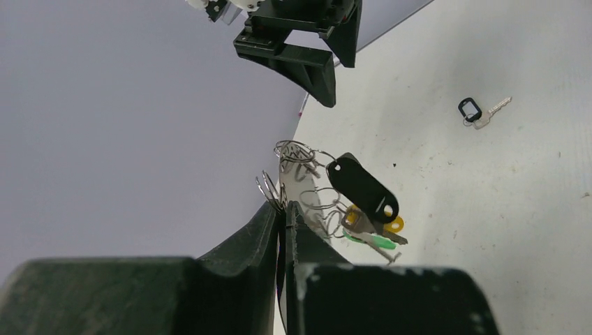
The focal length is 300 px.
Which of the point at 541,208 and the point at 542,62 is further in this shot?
the point at 542,62

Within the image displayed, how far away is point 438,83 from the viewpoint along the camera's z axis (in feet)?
1.643

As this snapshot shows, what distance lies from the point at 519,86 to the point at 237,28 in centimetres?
76.8

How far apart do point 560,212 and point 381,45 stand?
1.835ft

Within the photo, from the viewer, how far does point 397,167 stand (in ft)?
1.602

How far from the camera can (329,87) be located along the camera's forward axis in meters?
0.325

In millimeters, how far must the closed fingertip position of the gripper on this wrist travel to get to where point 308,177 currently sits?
31

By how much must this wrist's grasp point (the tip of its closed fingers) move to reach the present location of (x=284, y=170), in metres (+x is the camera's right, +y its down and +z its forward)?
(0.000, -0.017, 0.017)

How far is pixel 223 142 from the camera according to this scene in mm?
831

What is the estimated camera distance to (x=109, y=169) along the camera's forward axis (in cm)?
66.9

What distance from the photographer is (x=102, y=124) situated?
2.203 feet

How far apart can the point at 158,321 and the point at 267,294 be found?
0.222ft

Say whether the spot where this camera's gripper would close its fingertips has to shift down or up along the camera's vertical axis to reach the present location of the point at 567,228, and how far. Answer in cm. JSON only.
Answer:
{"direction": "down", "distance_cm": 3.5}

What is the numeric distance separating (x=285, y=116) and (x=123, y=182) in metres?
0.497

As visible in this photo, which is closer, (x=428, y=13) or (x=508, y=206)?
(x=508, y=206)

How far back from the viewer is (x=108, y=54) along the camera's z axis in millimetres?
696

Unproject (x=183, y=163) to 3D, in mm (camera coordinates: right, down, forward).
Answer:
(-281, -20, 763)

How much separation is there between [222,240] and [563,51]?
74.6 cm

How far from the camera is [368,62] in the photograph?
737 mm

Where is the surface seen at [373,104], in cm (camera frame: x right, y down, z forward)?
(16.6, -14.0, 63.2)

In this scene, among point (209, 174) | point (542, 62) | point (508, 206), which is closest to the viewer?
point (508, 206)

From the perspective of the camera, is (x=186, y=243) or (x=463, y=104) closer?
(x=463, y=104)

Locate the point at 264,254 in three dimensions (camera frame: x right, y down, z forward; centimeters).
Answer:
(-0.8, 2.3, 8.4)

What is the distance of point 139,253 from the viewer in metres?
0.682

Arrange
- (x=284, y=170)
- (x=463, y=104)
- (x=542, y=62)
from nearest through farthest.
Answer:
1. (x=284, y=170)
2. (x=542, y=62)
3. (x=463, y=104)

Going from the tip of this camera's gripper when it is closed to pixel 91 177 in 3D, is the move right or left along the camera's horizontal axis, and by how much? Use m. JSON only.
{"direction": "left", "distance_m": 0.434}

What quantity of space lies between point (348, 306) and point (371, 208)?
0.607 feet
